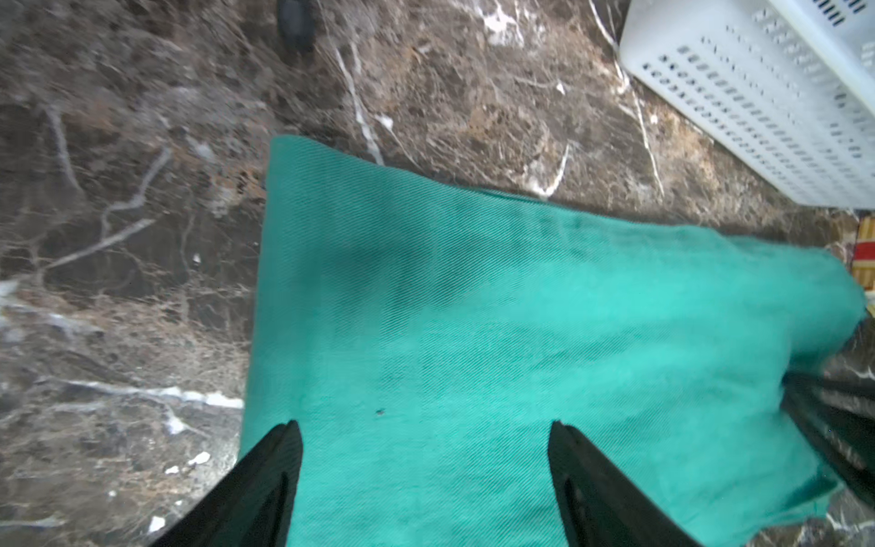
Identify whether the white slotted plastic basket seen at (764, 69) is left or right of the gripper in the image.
Right.
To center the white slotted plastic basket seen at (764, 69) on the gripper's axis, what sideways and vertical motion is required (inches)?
Right 8.2 inches, up 4.1 inches.
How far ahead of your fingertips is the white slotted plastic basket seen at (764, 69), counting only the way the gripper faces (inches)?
6.3 inches.
